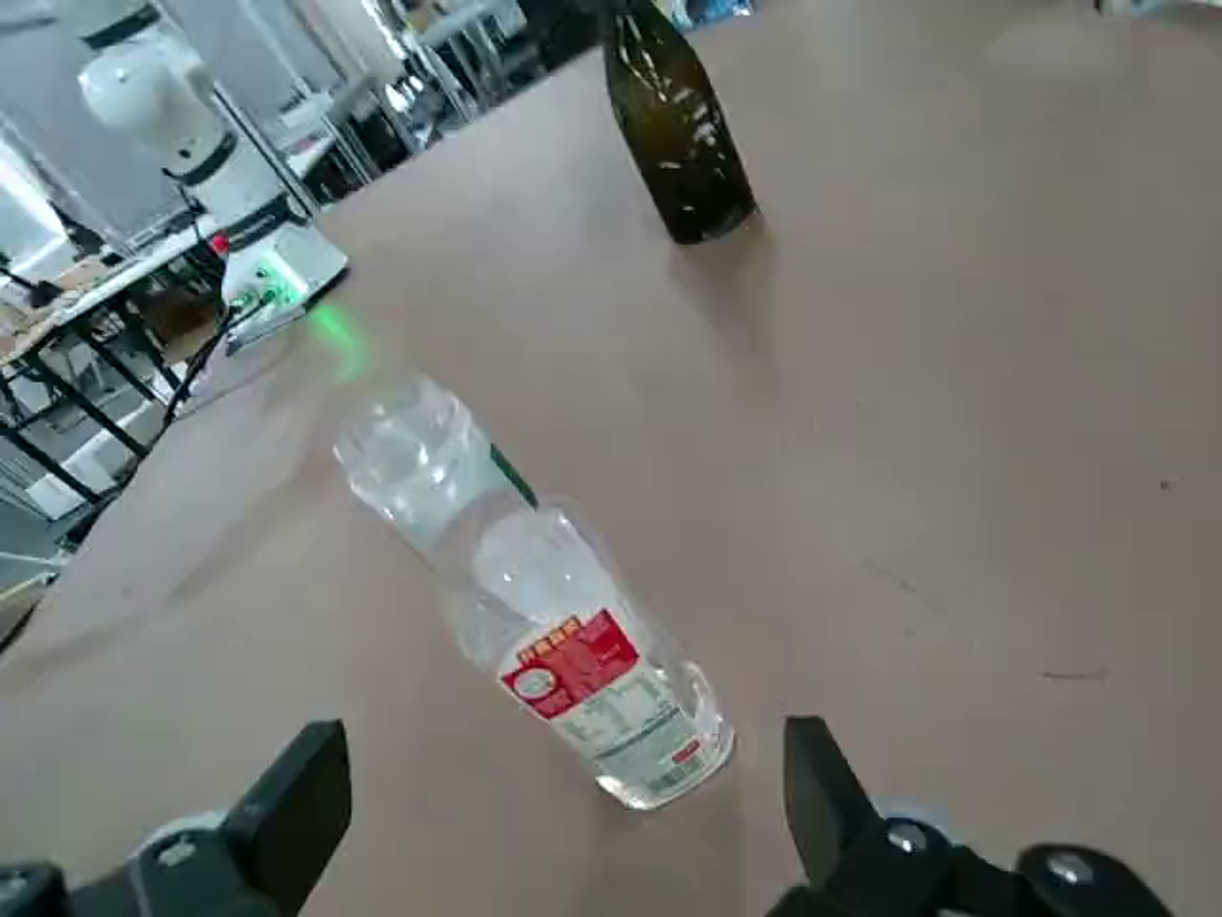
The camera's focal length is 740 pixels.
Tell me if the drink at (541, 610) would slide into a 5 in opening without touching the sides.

yes

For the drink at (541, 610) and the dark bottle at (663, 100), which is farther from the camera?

the dark bottle

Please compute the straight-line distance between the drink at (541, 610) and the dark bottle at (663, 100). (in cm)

50.4 cm

